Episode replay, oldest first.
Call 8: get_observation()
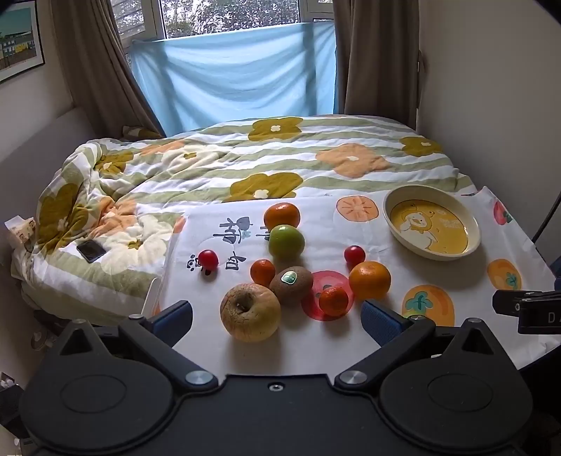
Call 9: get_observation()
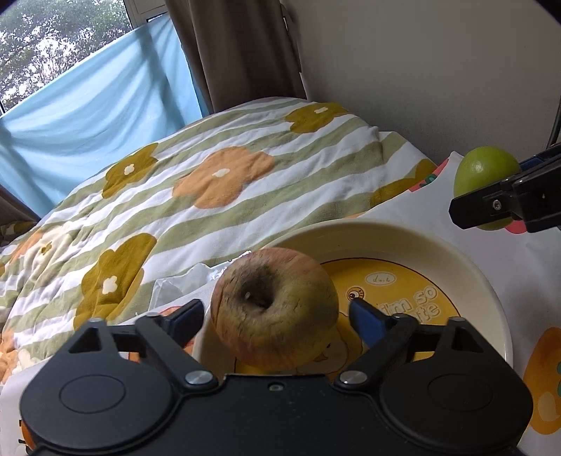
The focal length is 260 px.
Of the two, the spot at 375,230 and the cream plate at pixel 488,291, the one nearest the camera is the cream plate at pixel 488,291.
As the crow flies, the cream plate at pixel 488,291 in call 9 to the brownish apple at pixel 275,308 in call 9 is 0.142m.
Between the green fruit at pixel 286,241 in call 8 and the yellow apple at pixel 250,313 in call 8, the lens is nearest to the yellow apple.
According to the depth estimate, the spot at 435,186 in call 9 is 0.250m from the camera.
